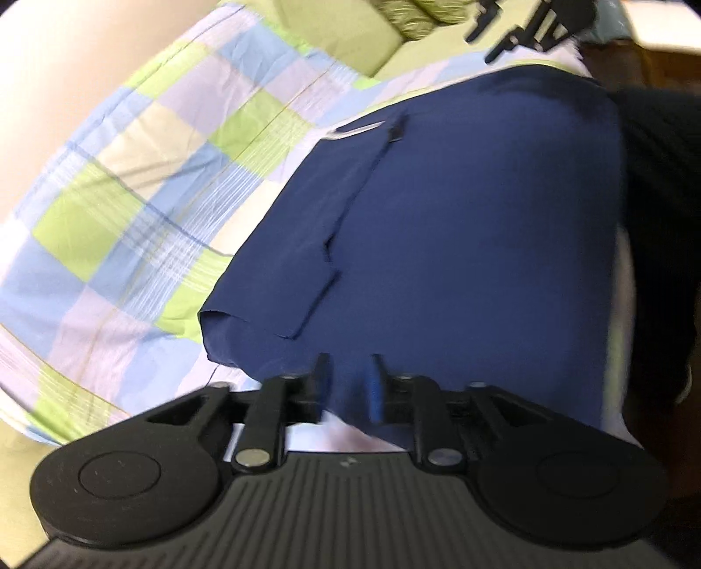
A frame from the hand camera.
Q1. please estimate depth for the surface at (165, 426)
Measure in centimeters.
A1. 6.4

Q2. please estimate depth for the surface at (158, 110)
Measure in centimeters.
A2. 47.1

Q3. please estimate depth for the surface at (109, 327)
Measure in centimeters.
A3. 41.7

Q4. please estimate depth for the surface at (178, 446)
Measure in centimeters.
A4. 5.8

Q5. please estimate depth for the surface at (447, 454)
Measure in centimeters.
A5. 6.0

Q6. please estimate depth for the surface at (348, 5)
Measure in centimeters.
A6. 71.9

